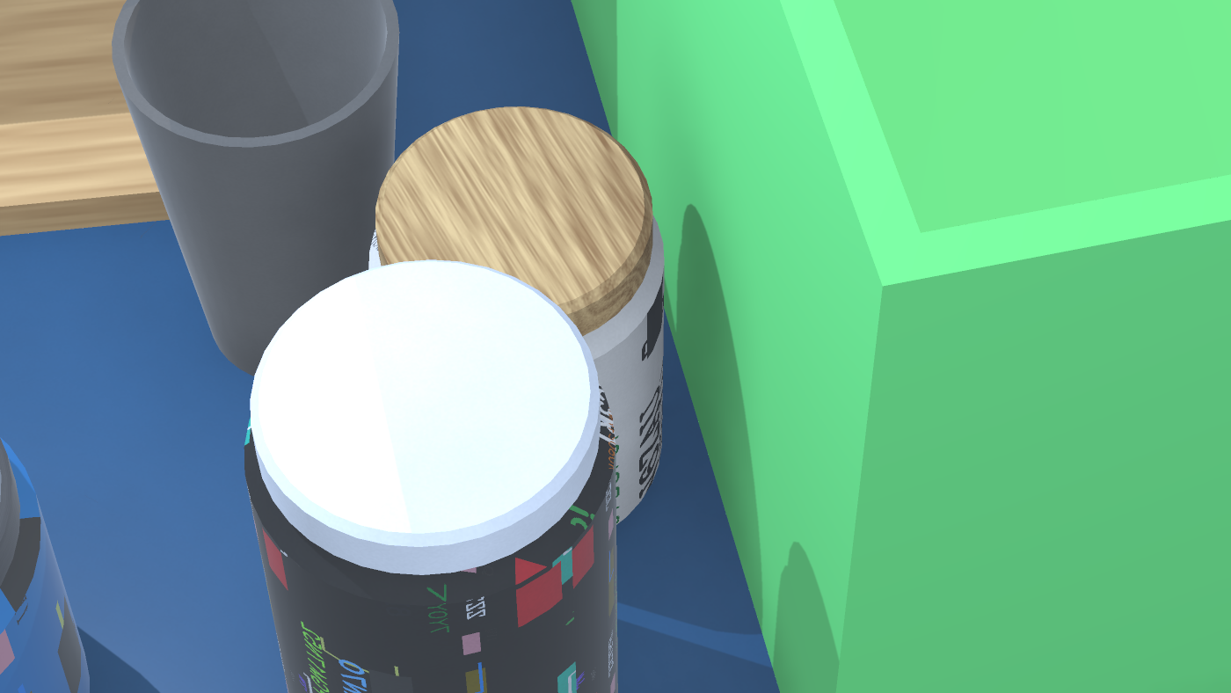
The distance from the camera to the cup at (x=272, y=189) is 70.8 centimetres.
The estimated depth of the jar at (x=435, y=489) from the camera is 60.0 centimetres.
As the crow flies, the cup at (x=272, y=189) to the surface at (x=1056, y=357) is 22.6 centimetres.
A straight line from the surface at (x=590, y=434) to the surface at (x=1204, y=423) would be 12.8 centimetres long.
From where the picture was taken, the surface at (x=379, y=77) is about 70.4 centimetres away.
